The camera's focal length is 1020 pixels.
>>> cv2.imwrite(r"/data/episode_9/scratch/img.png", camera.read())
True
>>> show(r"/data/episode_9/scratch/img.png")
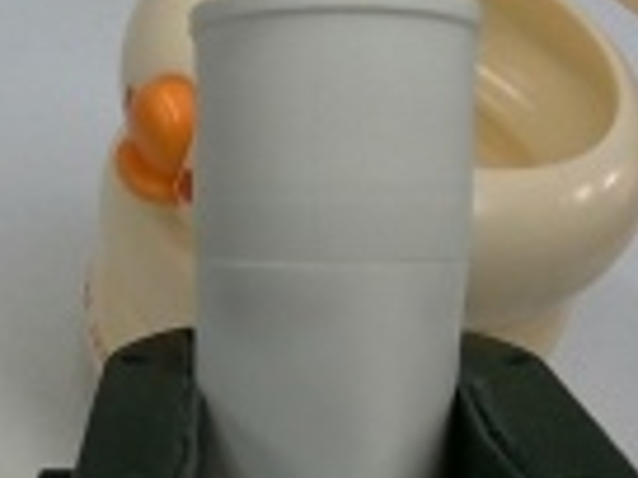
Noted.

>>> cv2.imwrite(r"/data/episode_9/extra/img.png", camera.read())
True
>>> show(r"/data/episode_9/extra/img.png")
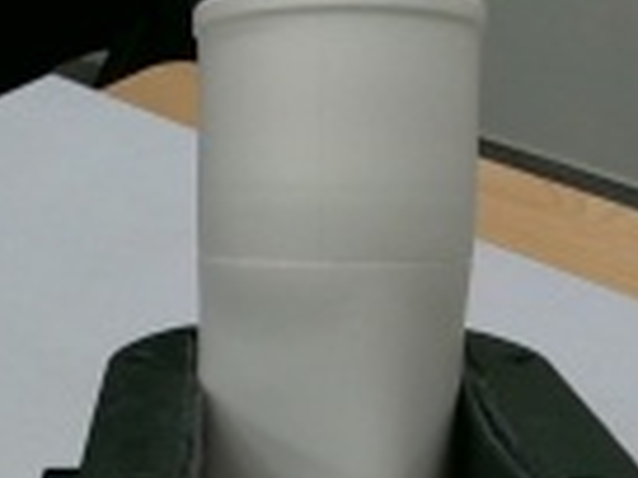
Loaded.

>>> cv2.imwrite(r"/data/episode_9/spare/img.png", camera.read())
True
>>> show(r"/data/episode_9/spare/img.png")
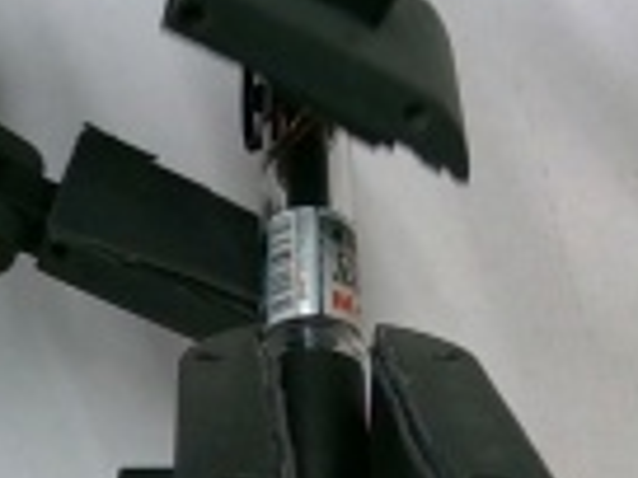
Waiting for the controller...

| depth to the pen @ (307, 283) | 0.100 m |
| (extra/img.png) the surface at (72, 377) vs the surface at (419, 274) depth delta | 0.287 m |
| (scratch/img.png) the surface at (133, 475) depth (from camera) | 0.073 m |
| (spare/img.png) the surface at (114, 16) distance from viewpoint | 0.220 m |
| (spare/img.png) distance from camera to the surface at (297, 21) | 0.101 m |
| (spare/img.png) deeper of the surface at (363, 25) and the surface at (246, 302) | the surface at (246, 302) |
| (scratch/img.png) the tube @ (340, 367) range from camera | 0.085 m |
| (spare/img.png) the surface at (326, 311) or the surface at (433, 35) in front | the surface at (326, 311) |
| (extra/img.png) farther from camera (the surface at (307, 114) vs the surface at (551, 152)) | the surface at (551, 152) |
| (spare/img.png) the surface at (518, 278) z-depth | 0.181 m |
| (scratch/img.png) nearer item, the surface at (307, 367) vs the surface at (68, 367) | the surface at (307, 367) |
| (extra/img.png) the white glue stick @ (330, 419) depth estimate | 0.085 m |
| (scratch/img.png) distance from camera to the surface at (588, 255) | 0.176 m |
